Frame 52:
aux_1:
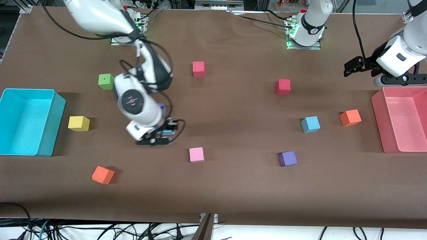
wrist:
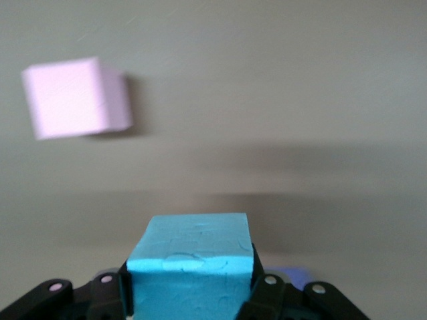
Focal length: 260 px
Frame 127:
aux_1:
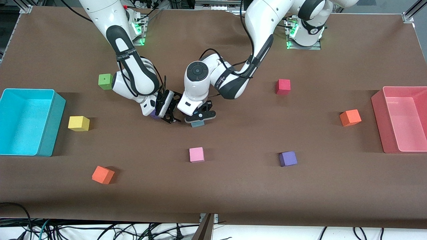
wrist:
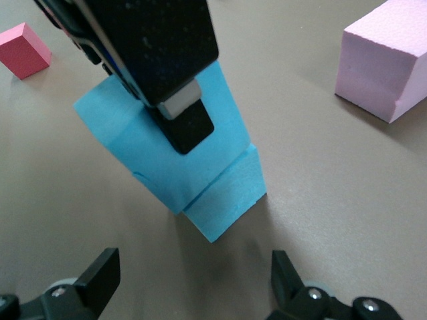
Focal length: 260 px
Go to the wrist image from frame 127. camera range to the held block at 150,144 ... 11 cm
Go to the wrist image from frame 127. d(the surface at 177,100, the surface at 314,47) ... 26 cm
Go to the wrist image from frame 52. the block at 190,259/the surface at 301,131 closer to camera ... the block at 190,259
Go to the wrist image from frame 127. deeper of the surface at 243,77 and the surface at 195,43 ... the surface at 243,77
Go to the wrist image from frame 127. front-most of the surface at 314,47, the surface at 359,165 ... the surface at 359,165
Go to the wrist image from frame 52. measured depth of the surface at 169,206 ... 30 cm
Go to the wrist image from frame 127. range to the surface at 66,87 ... 40 cm
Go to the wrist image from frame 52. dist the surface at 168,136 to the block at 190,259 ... 19 cm
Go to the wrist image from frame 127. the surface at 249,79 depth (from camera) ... 30 cm
